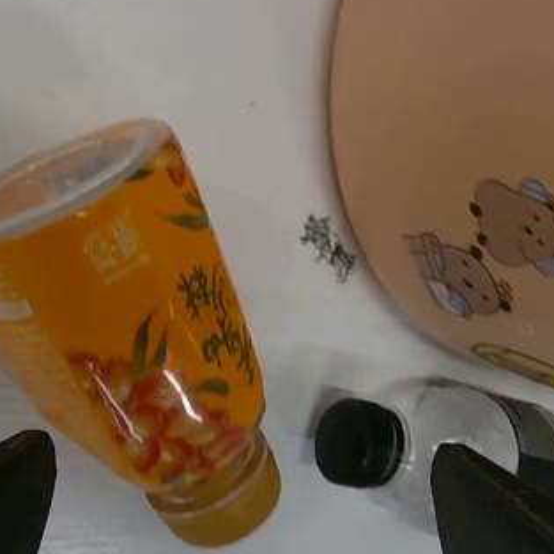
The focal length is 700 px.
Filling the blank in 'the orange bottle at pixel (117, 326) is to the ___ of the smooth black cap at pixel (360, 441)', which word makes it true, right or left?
Left.

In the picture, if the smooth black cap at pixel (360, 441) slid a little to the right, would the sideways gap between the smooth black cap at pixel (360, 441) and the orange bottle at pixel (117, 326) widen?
Yes.

